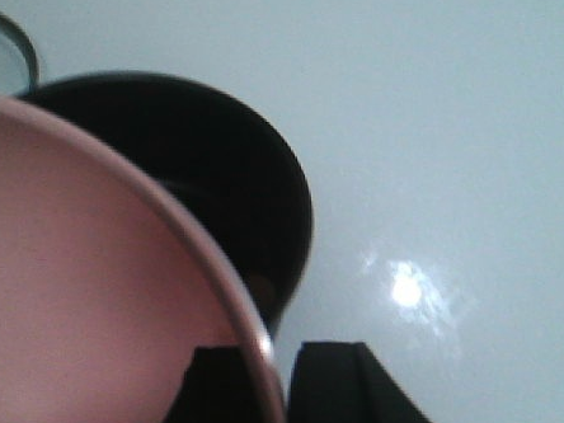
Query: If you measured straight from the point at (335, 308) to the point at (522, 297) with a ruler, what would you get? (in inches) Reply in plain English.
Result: The point at (335, 308) and the point at (522, 297) sit about 4 in from each other.
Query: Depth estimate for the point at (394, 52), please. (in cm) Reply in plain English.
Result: The point at (394, 52) lies at roughly 45 cm from the camera.
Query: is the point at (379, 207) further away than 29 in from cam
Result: no
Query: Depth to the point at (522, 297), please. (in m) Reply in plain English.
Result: The estimated depth of the point at (522, 297) from the camera is 0.35 m.
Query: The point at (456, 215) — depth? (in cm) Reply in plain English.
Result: Along the camera's viewing axis, the point at (456, 215) is 38 cm out.
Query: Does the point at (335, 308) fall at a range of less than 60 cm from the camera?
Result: yes
